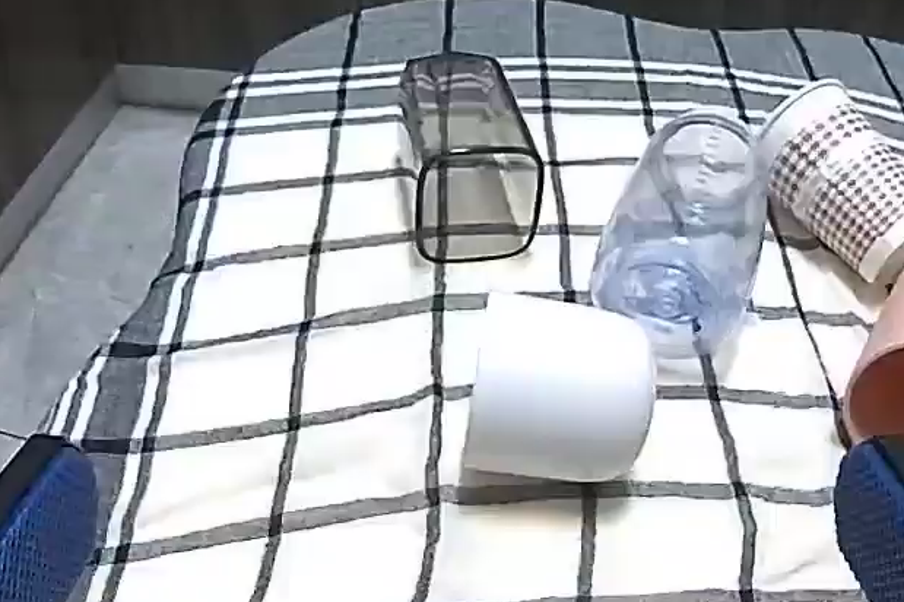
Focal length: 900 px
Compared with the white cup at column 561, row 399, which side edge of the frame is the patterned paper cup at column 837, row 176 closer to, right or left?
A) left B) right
B)
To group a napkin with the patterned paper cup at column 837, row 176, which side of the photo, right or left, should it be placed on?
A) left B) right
B)
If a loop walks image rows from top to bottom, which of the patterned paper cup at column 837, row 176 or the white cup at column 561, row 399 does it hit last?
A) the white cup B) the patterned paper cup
A)
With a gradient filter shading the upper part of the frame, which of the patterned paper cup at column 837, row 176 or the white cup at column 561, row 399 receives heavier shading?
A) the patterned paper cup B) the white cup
A)
